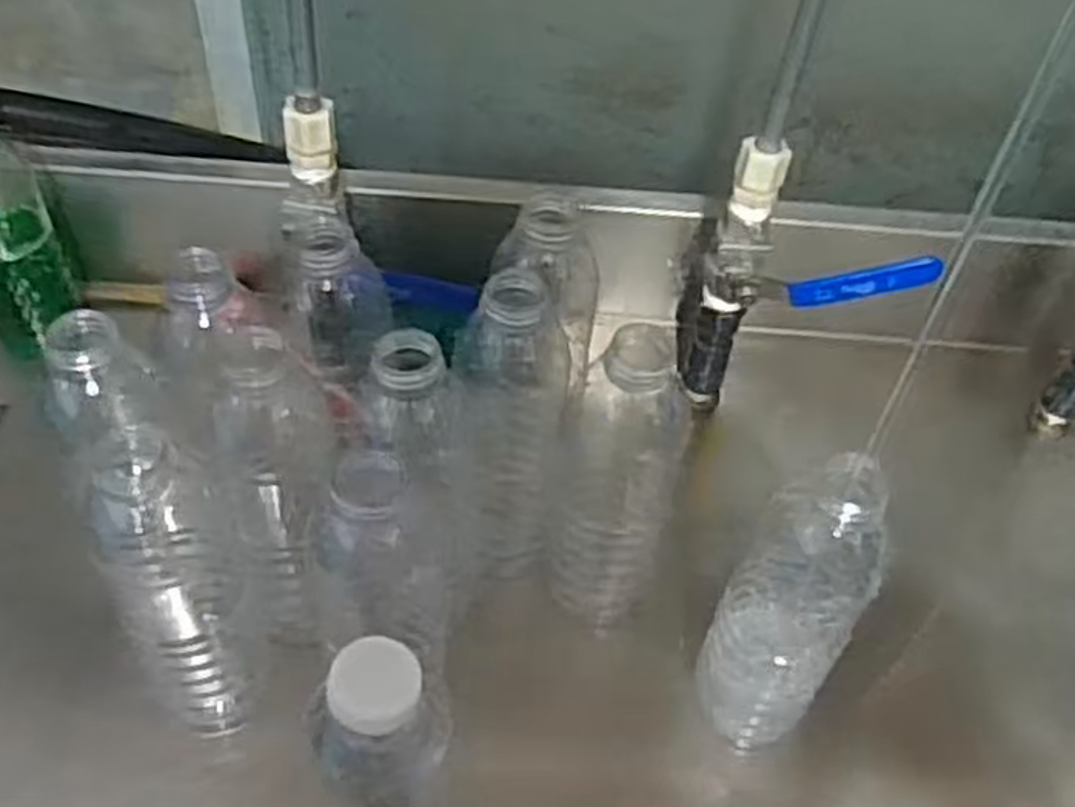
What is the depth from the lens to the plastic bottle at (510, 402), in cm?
55.1
